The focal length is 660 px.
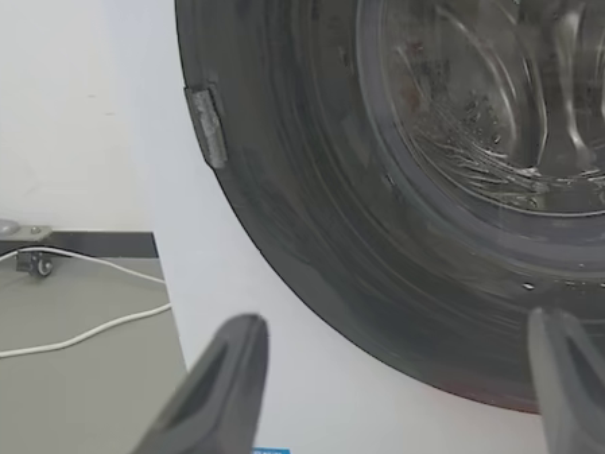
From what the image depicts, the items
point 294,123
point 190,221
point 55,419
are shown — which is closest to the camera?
point 294,123

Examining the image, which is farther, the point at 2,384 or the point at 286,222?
the point at 2,384

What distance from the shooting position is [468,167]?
459mm

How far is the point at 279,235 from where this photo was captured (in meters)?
0.434

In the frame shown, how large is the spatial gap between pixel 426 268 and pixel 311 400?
0.565ft

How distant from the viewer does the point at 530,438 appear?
1.673ft

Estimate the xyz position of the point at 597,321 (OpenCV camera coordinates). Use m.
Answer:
(0.196, 0.063, 0.415)

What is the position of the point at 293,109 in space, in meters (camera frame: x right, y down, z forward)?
(-0.005, -0.068, 0.405)

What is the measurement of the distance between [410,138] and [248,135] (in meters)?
0.110

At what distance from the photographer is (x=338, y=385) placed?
52.4cm

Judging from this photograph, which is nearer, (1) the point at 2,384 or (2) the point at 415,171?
(2) the point at 415,171

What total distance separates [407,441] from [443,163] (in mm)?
239

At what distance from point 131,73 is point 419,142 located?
185 mm

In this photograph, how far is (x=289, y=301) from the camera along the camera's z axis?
0.496m

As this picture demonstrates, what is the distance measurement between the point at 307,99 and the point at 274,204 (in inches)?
2.68

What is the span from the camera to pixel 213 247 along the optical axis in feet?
1.602

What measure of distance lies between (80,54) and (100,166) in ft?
0.601

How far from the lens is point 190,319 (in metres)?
0.526

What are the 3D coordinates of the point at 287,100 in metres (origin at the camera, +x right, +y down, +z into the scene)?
(-0.008, -0.073, 0.403)

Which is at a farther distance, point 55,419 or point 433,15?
point 55,419

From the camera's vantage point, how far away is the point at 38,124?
3.819ft

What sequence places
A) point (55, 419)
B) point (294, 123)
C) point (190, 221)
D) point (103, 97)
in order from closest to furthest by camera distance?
point (294, 123) → point (190, 221) → point (55, 419) → point (103, 97)

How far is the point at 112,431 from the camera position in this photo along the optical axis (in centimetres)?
84.6
